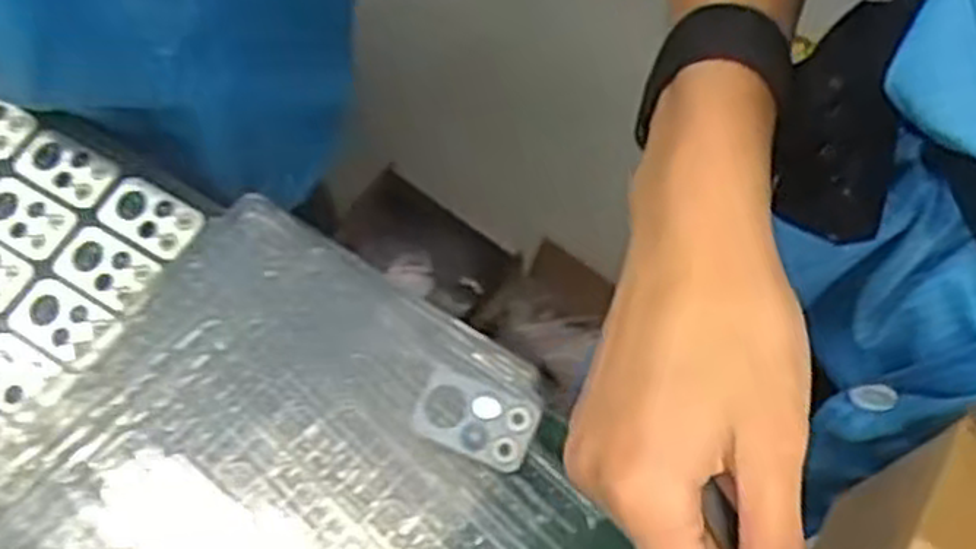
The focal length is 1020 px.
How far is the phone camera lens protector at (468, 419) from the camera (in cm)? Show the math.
Endpoints: (419, 395), (530, 444)
Real span ≈ 6.6 cm
Span in the image = √((530 - 419)² + (444 - 395)²) = 121 px
Depth = focal length · real span / span in the image = 1020 · 6.6 / 121 = 55.6 cm
